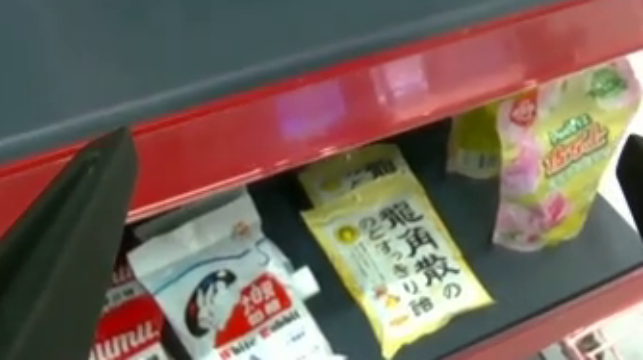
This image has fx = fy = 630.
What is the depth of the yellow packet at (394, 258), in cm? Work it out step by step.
Real size ~ 13.0 cm
Endpoints: (347, 286), (446, 229)
Apparent size = sqrt((446 - 347)**2 + (286 - 229)**2) = 114 px
Depth = focal length * real size / apparent size = 630 * 13.0 / 114 = 71.8 cm
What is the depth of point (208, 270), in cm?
64.0
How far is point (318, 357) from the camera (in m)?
0.615
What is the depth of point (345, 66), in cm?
28.7
